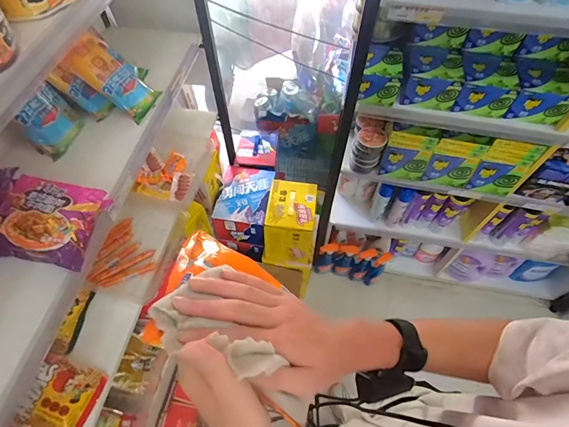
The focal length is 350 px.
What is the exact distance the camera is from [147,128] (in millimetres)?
863

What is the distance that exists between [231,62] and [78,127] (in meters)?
1.629

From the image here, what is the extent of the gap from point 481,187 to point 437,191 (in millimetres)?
127

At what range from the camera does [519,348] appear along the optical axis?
0.391 meters

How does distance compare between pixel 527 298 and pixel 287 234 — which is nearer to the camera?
pixel 287 234

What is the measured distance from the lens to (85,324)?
84.9 cm

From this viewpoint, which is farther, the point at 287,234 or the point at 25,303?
the point at 287,234

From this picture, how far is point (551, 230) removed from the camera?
124.0cm

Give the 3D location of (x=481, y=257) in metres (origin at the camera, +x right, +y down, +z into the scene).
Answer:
(0.842, 0.187, 1.482)

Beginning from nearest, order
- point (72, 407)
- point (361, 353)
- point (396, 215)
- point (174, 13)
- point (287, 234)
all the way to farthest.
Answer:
1. point (361, 353)
2. point (72, 407)
3. point (174, 13)
4. point (287, 234)
5. point (396, 215)

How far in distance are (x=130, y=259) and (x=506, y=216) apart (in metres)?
1.246

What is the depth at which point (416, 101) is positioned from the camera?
923 mm

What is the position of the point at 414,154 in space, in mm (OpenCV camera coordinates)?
(393, -177, 1047)

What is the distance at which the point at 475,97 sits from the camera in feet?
2.865

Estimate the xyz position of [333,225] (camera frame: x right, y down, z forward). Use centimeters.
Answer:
(20.6, 4.9, 145.6)

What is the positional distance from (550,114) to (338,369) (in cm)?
89.9

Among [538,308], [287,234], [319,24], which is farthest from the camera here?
[319,24]

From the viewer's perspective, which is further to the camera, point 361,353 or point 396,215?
point 396,215

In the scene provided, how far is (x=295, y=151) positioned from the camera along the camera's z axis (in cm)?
172.6

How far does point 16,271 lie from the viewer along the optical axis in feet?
2.049

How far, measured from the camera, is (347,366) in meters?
0.348

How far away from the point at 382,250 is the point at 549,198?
26.80 inches

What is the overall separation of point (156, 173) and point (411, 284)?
1.269 m
